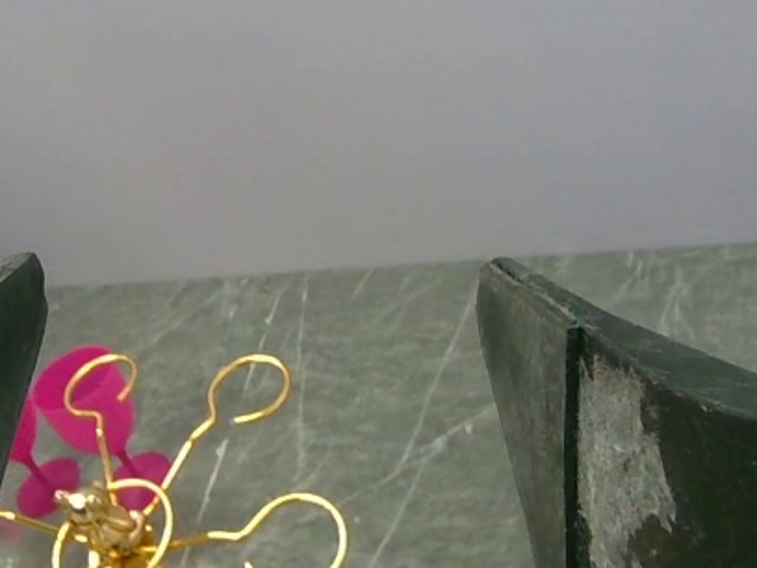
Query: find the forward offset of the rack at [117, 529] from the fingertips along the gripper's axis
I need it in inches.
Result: 0.6 inches
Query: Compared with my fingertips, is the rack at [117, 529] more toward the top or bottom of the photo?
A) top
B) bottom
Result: B
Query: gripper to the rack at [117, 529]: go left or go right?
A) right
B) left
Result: B
